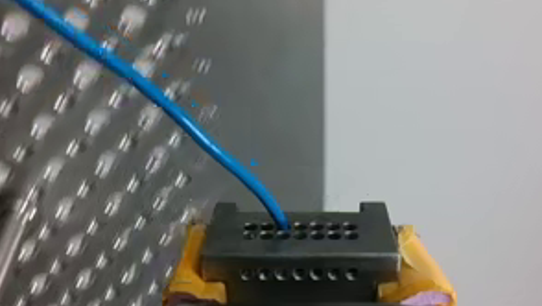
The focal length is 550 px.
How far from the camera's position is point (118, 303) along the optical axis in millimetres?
268

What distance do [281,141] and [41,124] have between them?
0.312 feet

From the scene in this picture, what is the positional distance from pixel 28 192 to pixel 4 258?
0.116 feet

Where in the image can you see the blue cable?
(126,69)

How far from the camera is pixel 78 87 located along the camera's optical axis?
0.21 m

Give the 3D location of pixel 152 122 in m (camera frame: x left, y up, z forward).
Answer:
(0.048, 0.012, 0.225)

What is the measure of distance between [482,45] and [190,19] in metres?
0.14

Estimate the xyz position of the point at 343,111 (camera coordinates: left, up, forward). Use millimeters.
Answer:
(-36, 20, 270)

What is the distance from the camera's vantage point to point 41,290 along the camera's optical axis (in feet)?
0.85

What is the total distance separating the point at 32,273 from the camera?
0.25 m

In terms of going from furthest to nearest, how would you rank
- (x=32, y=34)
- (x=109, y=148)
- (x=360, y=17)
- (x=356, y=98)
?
1. (x=356, y=98)
2. (x=360, y=17)
3. (x=109, y=148)
4. (x=32, y=34)

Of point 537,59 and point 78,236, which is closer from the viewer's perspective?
point 78,236

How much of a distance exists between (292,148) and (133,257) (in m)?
0.09

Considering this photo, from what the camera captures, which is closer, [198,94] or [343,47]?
[198,94]

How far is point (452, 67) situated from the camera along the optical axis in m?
0.27

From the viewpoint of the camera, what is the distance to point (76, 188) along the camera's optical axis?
235 mm

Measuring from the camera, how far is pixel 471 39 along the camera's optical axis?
10.41 inches

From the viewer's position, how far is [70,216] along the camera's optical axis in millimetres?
241
